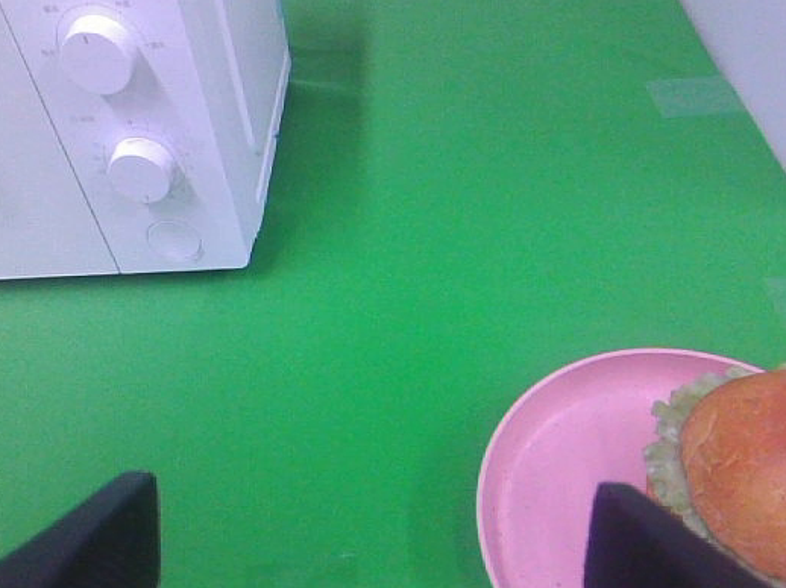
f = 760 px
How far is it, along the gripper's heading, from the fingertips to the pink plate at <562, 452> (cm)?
26.4

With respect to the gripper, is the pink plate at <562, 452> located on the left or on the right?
right

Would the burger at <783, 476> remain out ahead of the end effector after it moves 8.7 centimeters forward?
yes

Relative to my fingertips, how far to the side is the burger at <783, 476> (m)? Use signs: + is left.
-0.159

